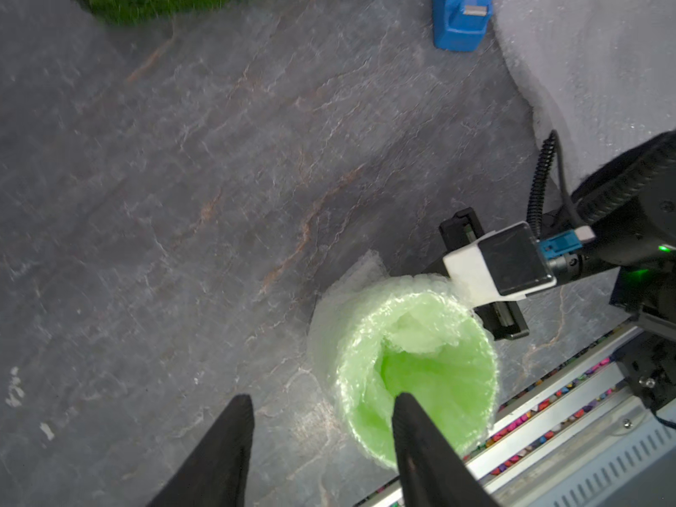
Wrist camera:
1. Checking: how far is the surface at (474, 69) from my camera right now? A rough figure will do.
0.35 metres or so.
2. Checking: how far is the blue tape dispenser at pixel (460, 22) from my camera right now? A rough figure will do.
0.32 metres or so.
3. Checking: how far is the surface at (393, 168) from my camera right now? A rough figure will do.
0.33 metres or so.
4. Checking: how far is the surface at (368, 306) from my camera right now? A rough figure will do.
0.15 metres or so.
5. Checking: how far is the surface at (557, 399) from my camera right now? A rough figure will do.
0.35 metres or so.
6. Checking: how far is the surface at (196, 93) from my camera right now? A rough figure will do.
0.31 metres or so.
